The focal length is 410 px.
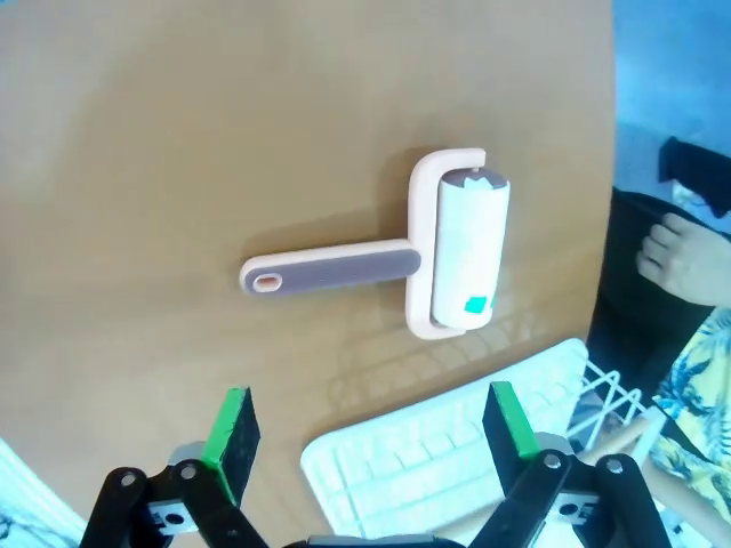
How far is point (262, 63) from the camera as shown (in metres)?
0.20

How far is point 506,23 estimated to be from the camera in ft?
0.74

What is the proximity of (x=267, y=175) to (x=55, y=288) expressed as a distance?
6.25 inches

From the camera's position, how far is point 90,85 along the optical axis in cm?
17.1

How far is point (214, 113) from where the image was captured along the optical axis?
20.5 centimetres

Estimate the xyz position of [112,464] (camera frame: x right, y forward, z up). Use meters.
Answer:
(-0.225, 0.296, -0.164)

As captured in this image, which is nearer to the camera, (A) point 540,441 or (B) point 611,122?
(A) point 540,441

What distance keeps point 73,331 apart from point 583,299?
44.7 centimetres

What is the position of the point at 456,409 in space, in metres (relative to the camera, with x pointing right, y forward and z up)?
(0.088, 0.379, -0.124)

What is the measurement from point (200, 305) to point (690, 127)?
220.7cm

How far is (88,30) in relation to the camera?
0.508 feet

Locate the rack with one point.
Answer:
(457, 468)

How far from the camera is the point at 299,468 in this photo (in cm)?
36.8

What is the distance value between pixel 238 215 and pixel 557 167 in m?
0.24

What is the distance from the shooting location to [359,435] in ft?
1.16

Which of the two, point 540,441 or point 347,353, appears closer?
point 540,441

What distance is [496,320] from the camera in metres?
0.35

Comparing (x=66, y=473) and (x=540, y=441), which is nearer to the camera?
(x=540, y=441)
